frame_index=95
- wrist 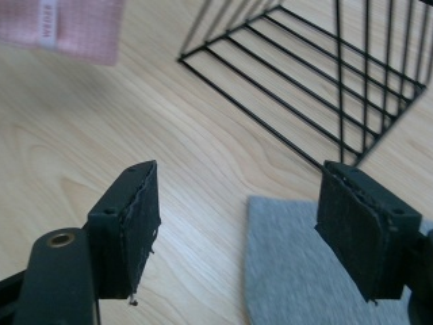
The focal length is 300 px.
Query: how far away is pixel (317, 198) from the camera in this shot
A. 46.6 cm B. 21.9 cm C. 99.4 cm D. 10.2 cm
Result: B.
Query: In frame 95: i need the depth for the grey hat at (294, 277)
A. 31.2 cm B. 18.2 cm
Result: B.
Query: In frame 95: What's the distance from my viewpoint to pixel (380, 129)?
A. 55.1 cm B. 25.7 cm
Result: B.
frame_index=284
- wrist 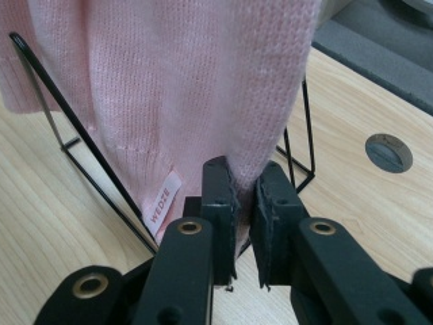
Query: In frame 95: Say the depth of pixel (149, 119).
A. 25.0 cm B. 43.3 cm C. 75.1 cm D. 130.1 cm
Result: A.
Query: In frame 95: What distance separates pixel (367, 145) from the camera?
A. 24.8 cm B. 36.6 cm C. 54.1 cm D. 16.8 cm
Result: A.
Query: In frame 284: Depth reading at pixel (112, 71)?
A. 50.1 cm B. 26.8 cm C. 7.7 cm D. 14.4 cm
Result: D.
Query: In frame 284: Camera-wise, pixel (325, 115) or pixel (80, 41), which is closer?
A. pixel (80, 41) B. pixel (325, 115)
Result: A.
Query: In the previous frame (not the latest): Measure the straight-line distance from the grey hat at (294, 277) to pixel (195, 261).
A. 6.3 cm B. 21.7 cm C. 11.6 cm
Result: A.
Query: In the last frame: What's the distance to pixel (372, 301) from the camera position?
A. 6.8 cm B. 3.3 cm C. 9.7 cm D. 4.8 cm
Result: D.
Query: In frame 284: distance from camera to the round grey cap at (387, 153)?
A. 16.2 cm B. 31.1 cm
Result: B.
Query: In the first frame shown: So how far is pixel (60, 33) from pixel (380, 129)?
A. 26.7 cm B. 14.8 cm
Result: A.
